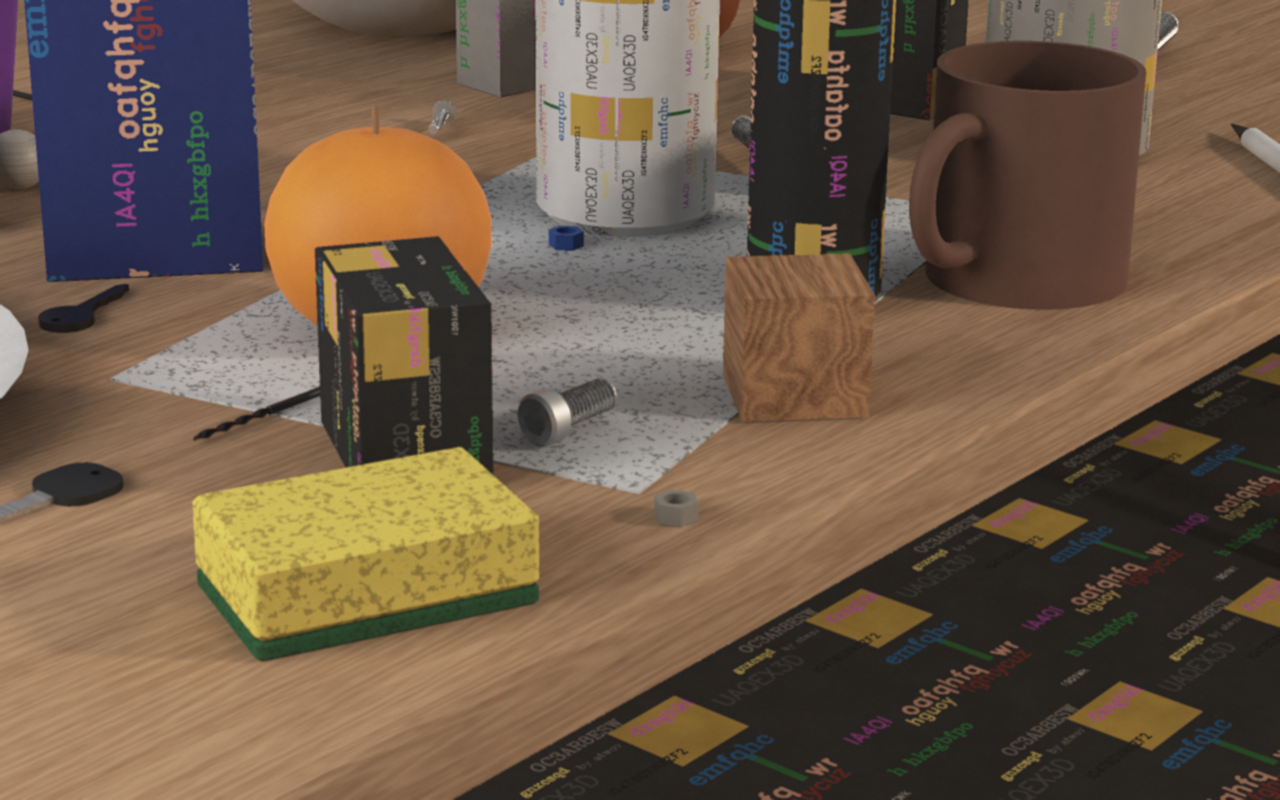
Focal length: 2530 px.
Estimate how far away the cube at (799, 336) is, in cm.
92.6
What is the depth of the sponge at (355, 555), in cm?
75.3
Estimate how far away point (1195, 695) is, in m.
2.075
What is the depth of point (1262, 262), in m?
1.044
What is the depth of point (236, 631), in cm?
72.3
